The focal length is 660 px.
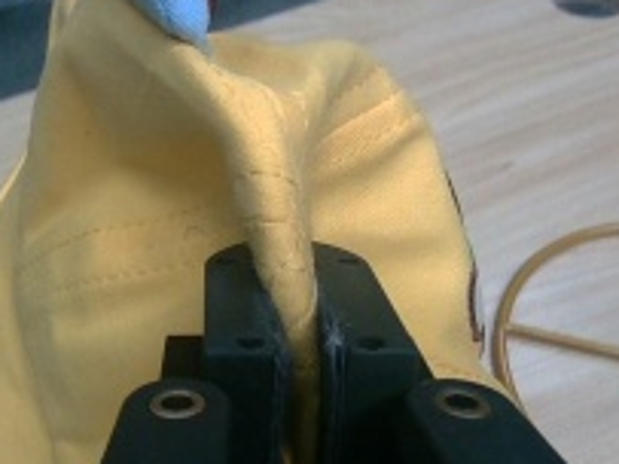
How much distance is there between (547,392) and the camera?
0.283 meters

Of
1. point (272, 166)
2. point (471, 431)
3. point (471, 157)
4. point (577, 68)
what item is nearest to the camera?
point (471, 431)

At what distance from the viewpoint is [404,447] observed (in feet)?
0.243

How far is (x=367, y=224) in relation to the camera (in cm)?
15.5

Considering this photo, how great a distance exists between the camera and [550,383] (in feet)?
0.937

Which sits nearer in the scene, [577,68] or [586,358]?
[586,358]

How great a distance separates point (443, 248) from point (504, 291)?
16.5 centimetres

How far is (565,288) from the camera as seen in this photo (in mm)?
319

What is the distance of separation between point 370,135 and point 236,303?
0.082 meters

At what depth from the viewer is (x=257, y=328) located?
8.4 centimetres

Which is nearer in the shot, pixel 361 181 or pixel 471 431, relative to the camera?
pixel 471 431

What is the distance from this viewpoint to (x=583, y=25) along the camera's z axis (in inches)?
17.92

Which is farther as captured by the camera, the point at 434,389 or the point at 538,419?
the point at 538,419

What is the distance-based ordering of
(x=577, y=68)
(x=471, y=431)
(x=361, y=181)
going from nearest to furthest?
1. (x=471, y=431)
2. (x=361, y=181)
3. (x=577, y=68)

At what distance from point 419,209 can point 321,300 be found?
0.077 m

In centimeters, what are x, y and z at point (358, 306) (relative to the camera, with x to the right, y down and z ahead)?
(0.6, 1.0, 9.0)

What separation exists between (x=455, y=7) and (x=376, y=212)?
1.157 feet

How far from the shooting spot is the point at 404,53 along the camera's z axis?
1.431 ft

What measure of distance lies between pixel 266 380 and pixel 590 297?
0.270m

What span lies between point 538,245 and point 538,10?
0.667 feet

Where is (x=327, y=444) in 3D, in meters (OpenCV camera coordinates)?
(0.002, 0.026, 0.082)

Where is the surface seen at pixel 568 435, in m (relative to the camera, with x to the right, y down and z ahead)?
(0.101, 0.081, 0.271)

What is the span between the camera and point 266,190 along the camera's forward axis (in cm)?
9.4
